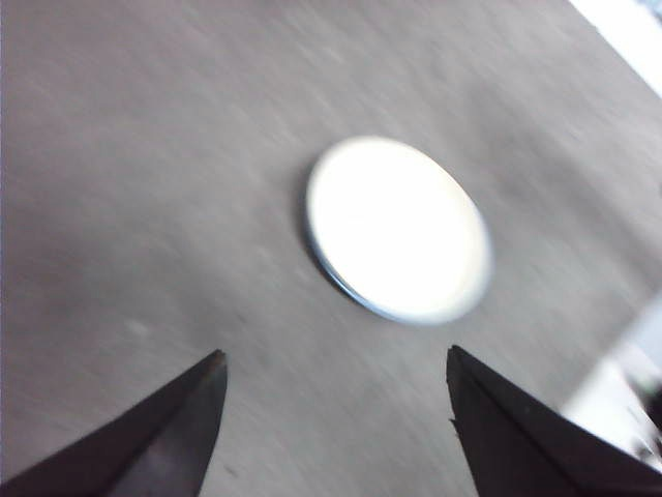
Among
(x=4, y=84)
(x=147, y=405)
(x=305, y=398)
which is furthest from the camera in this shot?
(x=4, y=84)

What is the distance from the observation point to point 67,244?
38.6 cm

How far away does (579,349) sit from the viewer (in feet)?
1.695

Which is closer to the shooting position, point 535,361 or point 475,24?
point 535,361

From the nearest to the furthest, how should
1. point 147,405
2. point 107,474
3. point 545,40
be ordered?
point 107,474 → point 147,405 → point 545,40

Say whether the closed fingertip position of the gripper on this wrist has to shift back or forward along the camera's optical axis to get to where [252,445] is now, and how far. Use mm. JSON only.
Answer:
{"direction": "forward", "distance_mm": 242}

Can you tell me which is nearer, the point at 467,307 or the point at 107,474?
the point at 107,474

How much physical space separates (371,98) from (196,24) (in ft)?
0.733

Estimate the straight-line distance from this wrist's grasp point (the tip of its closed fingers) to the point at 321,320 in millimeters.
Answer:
311

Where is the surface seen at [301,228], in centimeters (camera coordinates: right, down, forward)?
(-3.7, -2.1, 46.9)

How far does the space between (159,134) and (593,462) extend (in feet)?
1.547

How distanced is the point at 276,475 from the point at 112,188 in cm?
28.1

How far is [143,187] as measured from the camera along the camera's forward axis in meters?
0.432

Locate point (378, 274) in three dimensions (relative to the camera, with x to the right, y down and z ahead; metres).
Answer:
(0.039, 0.026, 0.467)

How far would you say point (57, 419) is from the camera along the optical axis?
1.080ft

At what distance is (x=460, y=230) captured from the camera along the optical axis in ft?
1.712

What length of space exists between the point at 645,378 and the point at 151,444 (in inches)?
23.42

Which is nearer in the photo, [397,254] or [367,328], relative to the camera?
[367,328]

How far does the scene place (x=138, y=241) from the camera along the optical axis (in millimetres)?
406

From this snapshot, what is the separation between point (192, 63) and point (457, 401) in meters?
0.511

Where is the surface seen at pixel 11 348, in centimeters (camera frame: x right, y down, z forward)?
(-23.6, 7.2, 33.9)

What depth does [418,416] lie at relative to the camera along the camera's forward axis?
0.422 m

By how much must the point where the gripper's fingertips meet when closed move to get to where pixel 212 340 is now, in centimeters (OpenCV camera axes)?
(-10.5, 4.6, 26.5)

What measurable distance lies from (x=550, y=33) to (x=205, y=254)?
724mm

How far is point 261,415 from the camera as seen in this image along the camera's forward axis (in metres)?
0.376

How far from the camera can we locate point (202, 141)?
0.478 metres

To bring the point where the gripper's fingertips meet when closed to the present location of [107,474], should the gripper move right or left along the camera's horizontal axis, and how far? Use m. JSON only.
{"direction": "left", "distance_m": 0.036}
